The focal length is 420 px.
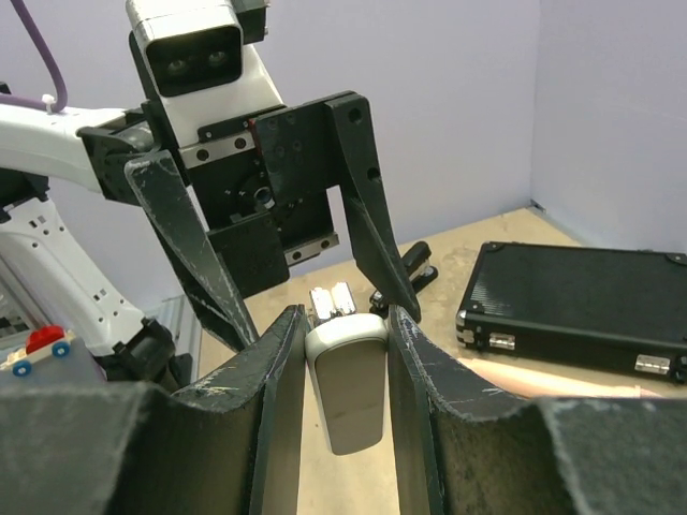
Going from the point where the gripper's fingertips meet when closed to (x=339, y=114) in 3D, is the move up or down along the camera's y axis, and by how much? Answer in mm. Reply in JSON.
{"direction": "up", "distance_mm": 95}

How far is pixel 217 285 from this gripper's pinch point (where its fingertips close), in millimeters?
77

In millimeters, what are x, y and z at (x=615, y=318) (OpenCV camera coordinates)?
(331, 68, 524)

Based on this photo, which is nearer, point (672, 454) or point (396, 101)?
point (672, 454)

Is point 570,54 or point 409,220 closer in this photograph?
point 570,54

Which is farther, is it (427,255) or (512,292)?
(427,255)

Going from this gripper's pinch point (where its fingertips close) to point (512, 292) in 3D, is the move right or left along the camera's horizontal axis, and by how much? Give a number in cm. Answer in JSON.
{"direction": "right", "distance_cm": 23.0}

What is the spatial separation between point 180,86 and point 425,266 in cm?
60.2

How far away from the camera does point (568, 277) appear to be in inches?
23.76

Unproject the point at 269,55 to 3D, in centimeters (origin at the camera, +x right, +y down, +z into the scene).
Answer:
(-13.3, -34.0, 68.2)

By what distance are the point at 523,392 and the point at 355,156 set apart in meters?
0.20

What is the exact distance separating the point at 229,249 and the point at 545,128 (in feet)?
2.59

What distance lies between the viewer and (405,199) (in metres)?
0.88

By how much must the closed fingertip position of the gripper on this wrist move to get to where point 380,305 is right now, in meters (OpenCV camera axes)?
(0.048, 0.049, 0.539)

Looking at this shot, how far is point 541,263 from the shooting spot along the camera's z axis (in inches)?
25.27

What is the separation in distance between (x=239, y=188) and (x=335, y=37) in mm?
566

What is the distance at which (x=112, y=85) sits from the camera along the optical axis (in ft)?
2.13

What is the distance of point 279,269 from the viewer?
25.7 centimetres

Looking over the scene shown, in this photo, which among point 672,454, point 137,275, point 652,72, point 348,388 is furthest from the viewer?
point 137,275

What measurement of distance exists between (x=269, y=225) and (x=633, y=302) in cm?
51.2

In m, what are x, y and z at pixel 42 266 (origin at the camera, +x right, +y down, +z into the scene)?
(-0.349, 0.003, 0.470)

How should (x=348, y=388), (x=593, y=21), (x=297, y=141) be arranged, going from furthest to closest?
(x=593, y=21), (x=297, y=141), (x=348, y=388)

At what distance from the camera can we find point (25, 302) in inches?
30.90

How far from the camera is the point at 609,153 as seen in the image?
0.69m

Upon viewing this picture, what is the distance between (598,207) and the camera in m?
0.75

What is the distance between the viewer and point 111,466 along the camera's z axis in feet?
0.10

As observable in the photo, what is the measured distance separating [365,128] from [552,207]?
777mm
